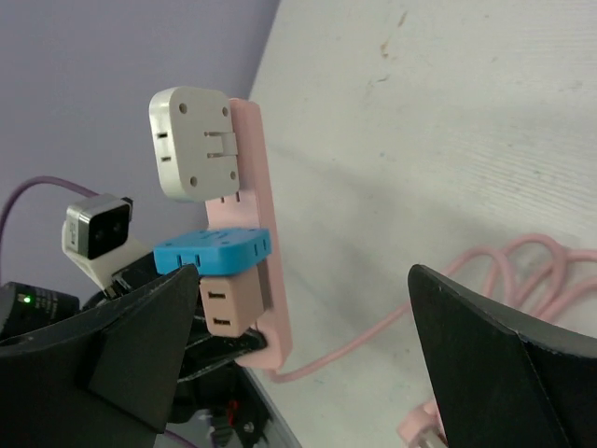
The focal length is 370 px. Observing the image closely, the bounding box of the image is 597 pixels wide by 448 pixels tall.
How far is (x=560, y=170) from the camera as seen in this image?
26.8 centimetres

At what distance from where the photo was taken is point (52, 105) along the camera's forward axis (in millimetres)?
541

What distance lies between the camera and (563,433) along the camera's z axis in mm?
63

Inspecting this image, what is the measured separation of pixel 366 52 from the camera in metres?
0.445

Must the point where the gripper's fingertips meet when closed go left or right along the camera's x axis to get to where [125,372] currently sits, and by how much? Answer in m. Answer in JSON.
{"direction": "left", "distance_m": 0.044}

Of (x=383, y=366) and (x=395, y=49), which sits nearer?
(x=383, y=366)

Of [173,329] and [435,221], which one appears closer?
[173,329]

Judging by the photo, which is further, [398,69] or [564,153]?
[398,69]

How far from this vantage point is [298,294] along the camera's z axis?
48.1 centimetres

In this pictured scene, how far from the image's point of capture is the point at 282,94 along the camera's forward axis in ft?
1.901

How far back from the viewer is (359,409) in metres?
0.379

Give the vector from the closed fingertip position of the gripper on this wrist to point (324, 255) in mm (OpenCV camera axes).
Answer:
(24, 13, 303)

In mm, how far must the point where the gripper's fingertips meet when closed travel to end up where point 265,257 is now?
91

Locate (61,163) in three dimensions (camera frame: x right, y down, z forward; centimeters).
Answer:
(-38.8, -10.5, 57.5)

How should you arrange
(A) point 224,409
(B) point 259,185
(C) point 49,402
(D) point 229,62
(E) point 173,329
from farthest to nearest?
(D) point 229,62
(A) point 224,409
(B) point 259,185
(E) point 173,329
(C) point 49,402

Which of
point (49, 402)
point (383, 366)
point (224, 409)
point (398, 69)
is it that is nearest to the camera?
point (49, 402)

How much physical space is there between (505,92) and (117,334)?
0.337m

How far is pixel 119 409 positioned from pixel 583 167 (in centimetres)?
30.7

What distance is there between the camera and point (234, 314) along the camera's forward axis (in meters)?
0.224

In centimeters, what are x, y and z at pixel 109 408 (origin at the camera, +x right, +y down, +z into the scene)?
(-4.6, 4.1, 8.4)

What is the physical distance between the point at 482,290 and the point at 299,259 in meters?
0.243

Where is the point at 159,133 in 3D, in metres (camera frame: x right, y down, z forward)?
(-0.079, -0.052, 0.199)

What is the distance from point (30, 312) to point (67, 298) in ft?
0.110

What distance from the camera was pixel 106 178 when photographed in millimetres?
619

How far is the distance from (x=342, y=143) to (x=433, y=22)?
0.519 feet

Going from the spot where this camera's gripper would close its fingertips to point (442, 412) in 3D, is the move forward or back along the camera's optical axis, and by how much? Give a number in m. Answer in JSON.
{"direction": "back", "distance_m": 0.037}

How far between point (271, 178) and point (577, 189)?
1.309 feet
